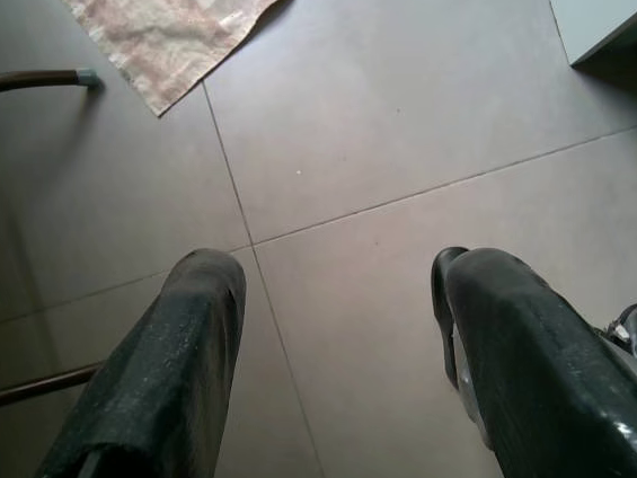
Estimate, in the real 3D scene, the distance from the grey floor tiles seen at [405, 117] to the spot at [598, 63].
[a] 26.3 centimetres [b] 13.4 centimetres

a

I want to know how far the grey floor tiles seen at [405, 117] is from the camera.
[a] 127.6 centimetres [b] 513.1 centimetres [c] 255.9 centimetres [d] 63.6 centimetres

d

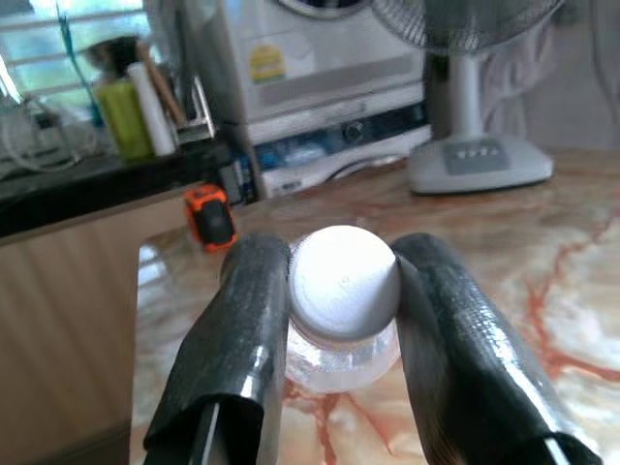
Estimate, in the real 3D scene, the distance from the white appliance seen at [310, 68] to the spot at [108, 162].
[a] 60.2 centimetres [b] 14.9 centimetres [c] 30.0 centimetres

a

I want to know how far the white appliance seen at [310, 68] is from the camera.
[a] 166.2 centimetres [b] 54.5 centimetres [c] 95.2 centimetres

c

